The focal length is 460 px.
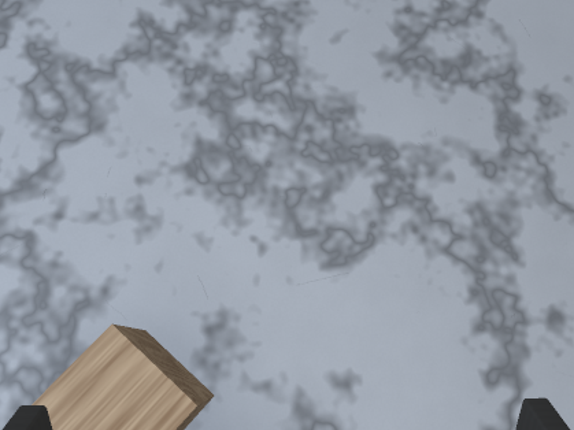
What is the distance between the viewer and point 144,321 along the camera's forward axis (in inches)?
7.03

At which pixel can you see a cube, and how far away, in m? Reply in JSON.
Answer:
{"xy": [121, 408], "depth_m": 0.135}

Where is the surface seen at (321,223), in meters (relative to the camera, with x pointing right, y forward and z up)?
(0.014, 0.191, -0.004)

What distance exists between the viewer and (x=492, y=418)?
0.552ft

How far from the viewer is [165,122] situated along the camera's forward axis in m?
0.204

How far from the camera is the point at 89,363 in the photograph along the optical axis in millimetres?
139

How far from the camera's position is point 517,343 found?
0.581ft

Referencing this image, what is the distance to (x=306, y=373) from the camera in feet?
0.568

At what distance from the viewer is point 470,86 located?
8.31 inches

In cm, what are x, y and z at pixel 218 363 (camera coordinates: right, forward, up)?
(-2.6, 17.4, -5.7)

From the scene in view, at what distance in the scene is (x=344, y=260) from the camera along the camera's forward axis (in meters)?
0.186
